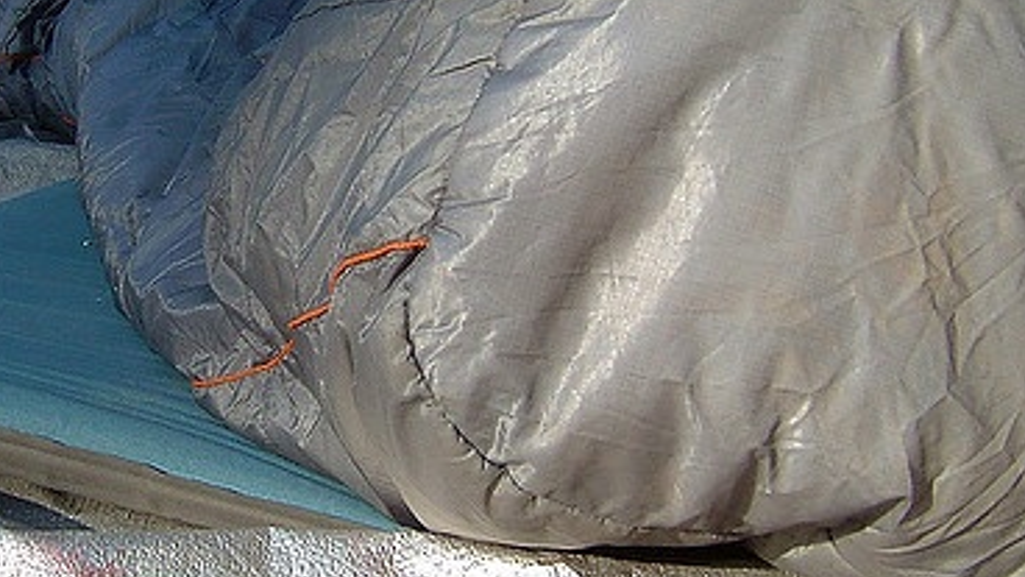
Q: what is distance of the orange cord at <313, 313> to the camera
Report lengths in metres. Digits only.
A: 1.35
